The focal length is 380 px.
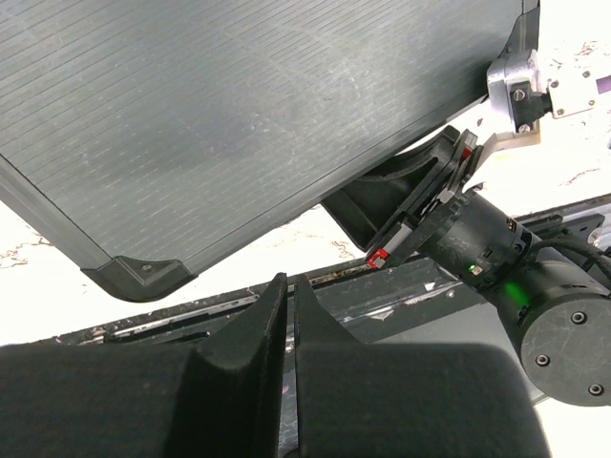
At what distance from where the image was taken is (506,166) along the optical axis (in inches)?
17.31

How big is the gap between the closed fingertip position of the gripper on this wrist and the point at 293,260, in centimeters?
23.9

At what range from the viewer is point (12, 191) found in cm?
16.8

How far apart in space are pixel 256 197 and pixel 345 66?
0.280ft

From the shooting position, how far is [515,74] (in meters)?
0.194

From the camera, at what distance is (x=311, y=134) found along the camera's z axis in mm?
208

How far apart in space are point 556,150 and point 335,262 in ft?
1.025

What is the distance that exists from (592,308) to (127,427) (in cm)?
20.3

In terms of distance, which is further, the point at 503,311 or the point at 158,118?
the point at 503,311

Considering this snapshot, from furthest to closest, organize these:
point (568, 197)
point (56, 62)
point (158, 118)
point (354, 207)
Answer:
point (568, 197), point (354, 207), point (158, 118), point (56, 62)

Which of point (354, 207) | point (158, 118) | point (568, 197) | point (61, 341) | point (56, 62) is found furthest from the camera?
point (568, 197)

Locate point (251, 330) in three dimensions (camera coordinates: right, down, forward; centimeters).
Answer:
(-1.4, 2.3, 8.9)

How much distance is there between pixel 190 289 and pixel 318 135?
0.717 ft

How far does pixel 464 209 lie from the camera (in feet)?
0.798

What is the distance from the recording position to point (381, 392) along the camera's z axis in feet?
0.104

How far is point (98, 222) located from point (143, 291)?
49mm

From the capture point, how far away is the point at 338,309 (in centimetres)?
45.7

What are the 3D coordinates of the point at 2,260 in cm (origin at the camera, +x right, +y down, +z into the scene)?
(-23.0, 2.1, 27.8)

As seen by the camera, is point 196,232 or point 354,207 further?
point 354,207

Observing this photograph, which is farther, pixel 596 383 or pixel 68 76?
pixel 596 383

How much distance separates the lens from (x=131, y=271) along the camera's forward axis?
0.207 m

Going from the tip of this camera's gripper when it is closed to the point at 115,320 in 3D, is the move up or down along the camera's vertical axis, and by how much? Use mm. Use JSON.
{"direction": "down", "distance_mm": 61}

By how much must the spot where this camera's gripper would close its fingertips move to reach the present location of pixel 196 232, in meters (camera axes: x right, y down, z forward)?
(-0.057, -0.020, 0.062)

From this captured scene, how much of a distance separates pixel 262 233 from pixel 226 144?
0.060m

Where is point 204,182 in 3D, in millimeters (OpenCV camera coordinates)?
(-55, -27, 199)

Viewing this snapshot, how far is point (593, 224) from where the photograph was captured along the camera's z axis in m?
0.569

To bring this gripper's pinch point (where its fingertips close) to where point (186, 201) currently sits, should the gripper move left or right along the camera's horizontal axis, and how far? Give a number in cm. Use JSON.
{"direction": "left", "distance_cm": 5.9}
